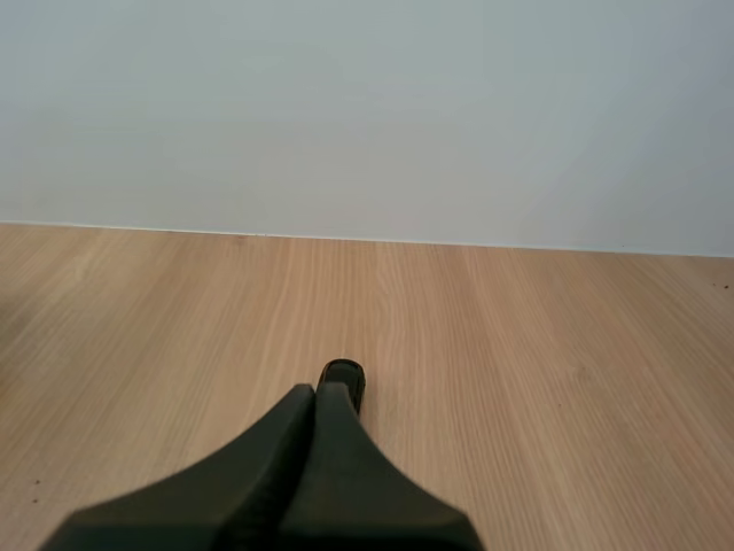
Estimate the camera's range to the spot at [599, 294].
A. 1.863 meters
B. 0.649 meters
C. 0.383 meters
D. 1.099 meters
C
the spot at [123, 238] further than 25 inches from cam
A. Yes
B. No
B
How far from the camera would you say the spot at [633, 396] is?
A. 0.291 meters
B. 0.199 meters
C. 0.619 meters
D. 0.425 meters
A
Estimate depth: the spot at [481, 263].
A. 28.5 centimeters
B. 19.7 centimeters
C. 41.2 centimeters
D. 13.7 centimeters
C
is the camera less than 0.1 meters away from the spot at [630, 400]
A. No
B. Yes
A
